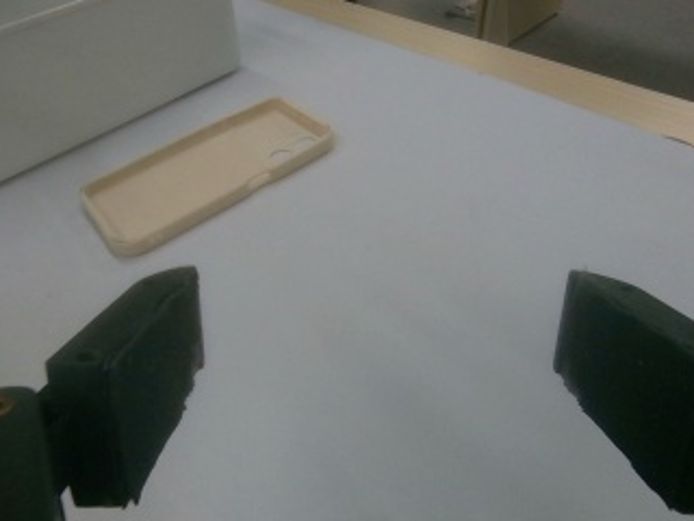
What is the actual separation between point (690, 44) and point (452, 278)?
216.2 cm

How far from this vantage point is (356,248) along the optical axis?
0.275m

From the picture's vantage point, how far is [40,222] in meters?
0.306

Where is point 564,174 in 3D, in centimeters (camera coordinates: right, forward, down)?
(14.1, 30.8, -5.5)

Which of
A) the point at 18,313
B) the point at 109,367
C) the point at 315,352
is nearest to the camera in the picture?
the point at 109,367

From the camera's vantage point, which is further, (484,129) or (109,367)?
(484,129)

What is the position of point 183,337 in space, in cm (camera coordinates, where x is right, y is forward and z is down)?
(-3.1, 8.7, 1.4)

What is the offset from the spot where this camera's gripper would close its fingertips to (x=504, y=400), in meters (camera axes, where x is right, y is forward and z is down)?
(0.063, 0.097, 0.055)

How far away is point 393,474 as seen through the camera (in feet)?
0.629

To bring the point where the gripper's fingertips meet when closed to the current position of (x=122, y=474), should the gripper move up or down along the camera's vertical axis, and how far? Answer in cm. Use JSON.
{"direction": "down", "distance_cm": 2.4}

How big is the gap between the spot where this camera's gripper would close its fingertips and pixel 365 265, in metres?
0.153

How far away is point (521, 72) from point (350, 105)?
0.583 feet

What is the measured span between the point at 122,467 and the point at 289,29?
1.624 feet

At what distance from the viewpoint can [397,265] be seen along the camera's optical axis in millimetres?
264

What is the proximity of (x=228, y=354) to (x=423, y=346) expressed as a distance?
0.315 ft

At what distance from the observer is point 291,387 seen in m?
0.220

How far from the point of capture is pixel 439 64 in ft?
1.367

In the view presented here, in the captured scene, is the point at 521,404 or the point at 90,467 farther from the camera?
the point at 521,404

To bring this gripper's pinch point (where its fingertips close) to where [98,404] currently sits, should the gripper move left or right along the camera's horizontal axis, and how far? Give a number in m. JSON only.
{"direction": "left", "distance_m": 0.041}

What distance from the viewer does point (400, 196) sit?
11.91 inches

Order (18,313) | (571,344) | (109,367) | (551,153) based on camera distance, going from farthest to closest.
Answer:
1. (551,153)
2. (18,313)
3. (571,344)
4. (109,367)

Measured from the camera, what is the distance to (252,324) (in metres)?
0.244

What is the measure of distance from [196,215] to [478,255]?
172 mm

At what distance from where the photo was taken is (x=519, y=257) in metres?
0.264

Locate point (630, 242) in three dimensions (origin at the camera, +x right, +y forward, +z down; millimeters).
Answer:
(158, 266, -10)

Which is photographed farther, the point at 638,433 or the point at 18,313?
the point at 18,313

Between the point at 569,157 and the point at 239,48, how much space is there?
28.9cm
